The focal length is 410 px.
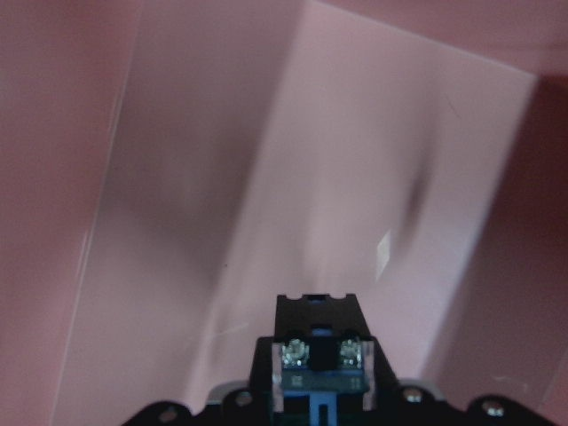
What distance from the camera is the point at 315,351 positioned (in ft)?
0.404

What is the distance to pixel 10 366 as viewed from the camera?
0.150 meters

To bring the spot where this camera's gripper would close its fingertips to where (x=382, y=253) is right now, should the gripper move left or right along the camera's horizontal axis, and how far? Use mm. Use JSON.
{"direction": "right", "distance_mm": 30}

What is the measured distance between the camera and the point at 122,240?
0.581 ft

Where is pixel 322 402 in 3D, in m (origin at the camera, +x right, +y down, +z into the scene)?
(0.011, 0.057, 0.124)

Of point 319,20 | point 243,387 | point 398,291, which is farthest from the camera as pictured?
point 398,291

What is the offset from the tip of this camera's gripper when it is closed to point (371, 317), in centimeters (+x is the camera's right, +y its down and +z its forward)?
(2.6, -1.2, 2.4)

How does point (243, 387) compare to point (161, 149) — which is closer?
point (243, 387)

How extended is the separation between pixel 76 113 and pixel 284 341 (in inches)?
4.10

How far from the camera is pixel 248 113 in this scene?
0.167 m

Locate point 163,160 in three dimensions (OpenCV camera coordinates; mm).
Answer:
(-50, -22, 170)

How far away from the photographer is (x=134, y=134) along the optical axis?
6.63 inches

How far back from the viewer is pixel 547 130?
168 mm

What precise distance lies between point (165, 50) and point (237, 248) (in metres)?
0.085

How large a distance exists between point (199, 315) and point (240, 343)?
2.3 centimetres

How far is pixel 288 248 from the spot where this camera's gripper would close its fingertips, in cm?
4.7

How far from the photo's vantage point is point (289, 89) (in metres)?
0.165

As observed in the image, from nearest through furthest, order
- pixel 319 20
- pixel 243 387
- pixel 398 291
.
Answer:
pixel 243 387 < pixel 319 20 < pixel 398 291

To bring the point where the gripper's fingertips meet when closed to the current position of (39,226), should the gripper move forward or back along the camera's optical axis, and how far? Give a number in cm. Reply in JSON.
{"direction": "back", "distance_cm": 1.9}

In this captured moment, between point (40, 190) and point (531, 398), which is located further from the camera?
point (531, 398)

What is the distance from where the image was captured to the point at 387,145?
0.169m

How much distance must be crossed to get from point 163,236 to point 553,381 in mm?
190

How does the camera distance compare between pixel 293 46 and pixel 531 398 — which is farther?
pixel 531 398

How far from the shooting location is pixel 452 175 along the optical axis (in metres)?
0.172

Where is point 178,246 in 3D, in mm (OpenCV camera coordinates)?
(-46, 14, 178)

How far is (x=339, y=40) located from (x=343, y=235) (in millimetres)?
79

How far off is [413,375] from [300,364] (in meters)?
0.091
